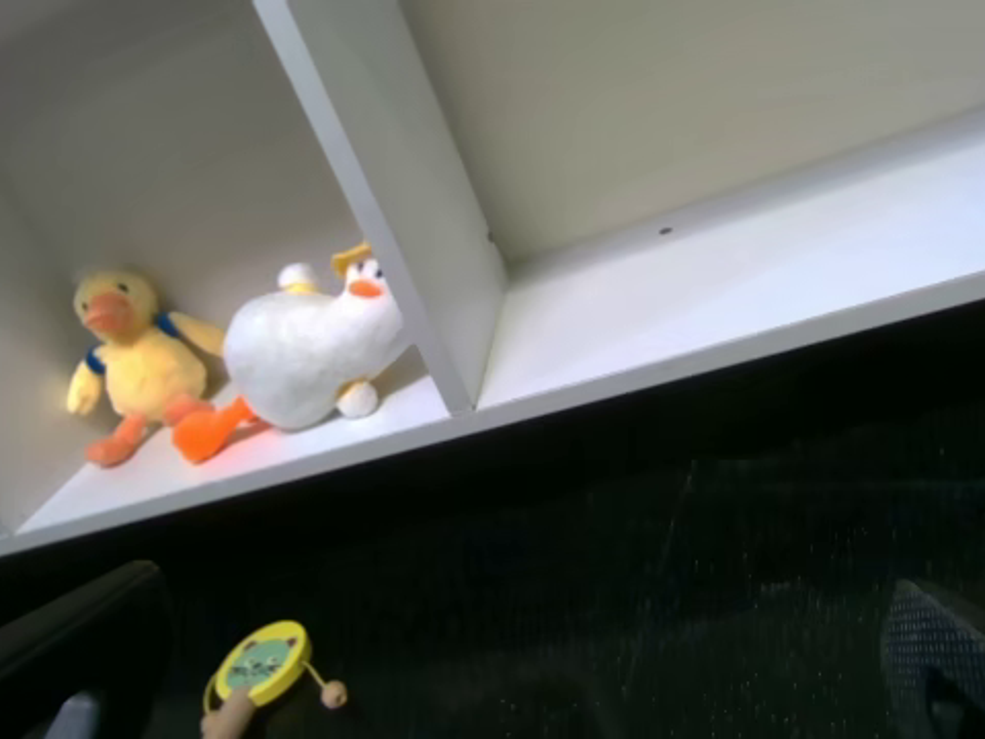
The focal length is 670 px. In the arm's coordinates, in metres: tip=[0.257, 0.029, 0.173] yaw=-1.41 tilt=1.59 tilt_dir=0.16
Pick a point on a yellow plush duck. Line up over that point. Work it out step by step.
Yellow plush duck: at (154, 372)
Spot straight below the gripper: below the image
Offset right in the image ≈ -0.265 m
Offset up in the image ≈ 0.326 m
Image right, in the arm's axes = (cos(yaw), sin(yaw)) = (cos(-1.41), sin(-1.41)) = (0.160, -0.987)
Image up, in the arm's axes = (-sin(yaw), cos(yaw)) = (0.987, 0.160)
Move = offset right × image right + offset up × image up = -0.265 × (0.160, -0.987) + 0.326 × (0.987, 0.160) = (0.279, 0.314) m
Target = tip + move = (0.257, 0.029) + (0.279, 0.314) = (0.536, 0.343) m
Distance to move = √(0.279² + 0.314²) = 0.420 m
Lined up before moving (within 0.02 m)? 0.420 ≥ 0.02, so no
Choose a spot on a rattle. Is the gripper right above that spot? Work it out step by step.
Rattle: at (263, 666)
Spot straight below the gripper: below the image
Offset right in the image ≈ -0.191 m
Offset up in the image ≈ 0.161 m
Image right, in the arm's axes = (cos(yaw), sin(yaw)) = (cos(-1.41), sin(-1.41)) = (0.160, -0.987)
Image up, in the arm's axes = (-sin(yaw), cos(yaw)) = (0.987, 0.160)
Move = offset right × image right + offset up × image up = -0.191 × (0.160, -0.987) + 0.161 × (0.987, 0.160) = (0.128, 0.214) m
Target = tip + move = (0.257, 0.029) + (0.128, 0.214) = (0.385, 0.243) m
Distance to move = √(0.128² + 0.214²) = 0.249 m
Lined up (within 0.02 m)? 0.249 ≥ 0.02, so no
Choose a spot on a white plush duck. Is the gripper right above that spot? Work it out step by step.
White plush duck: at (314, 341)
Spot straight below the gripper: below the image
Offset right in the image ≈ -0.116 m
Offset up in the image ≈ 0.245 m
Image right, in the arm's axes = (cos(yaw), sin(yaw)) = (cos(-1.41), sin(-1.41)) = (0.160, -0.987)
Image up, in the arm's axes = (-sin(yaw), cos(yaw)) = (0.987, 0.160)
Move = offset right × image right + offset up × image up = -0.116 × (0.160, -0.987) + 0.245 × (0.987, 0.160) = (0.223, 0.154) m
Target = tip + move = (0.257, 0.029) + (0.223, 0.154) = (0.480, 0.183) m
Distance to move = √(0.223² + 0.154²) = 0.271 m
Lined up (within 0.02 m)? 0.271 ≥ 0.02, so no
